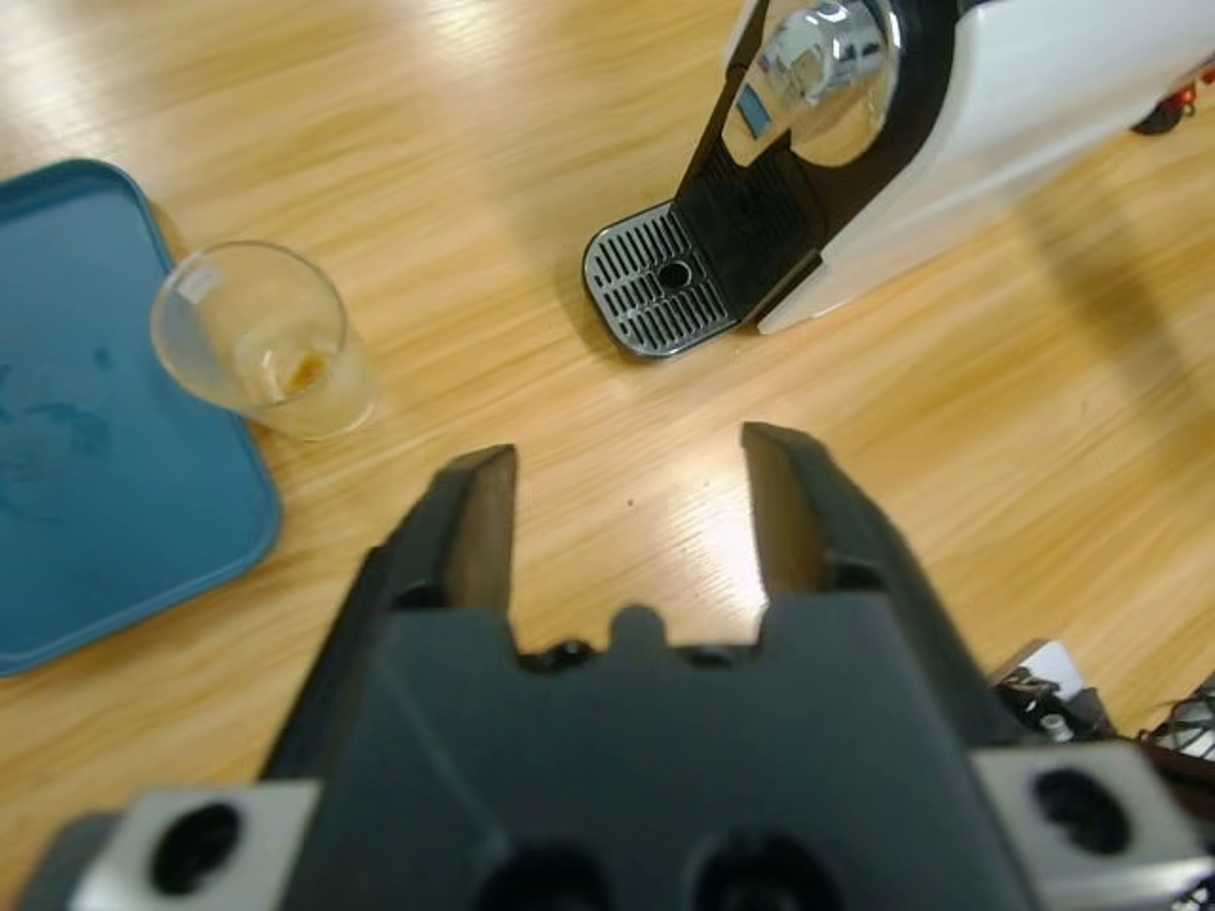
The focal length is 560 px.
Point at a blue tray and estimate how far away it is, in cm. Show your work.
Pixel: (137, 492)
Edge pixels: (140, 194), (140, 619)
Size in the image = 619 - 194 = 425 px
Actual size ~ 22.5 cm
Depth = focal length * actual size / size in the image = 560 * 22.5 / 425 = 29.6 cm
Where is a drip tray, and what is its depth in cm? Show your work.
Pixel: (655, 295)
Edge pixels: (619, 222), (685, 348)
Size in the image = sqrt((685 - 619)**2 + (348 - 222)**2) = 142 px
Actual size ~ 8.3 cm
Depth = focal length * actual size / size in the image = 560 * 8.3 / 142 = 32.7 cm
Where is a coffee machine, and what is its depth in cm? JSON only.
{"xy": [876, 128], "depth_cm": 19.6}
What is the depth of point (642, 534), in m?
0.34
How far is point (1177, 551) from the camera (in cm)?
41.7
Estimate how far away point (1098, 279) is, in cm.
43.1
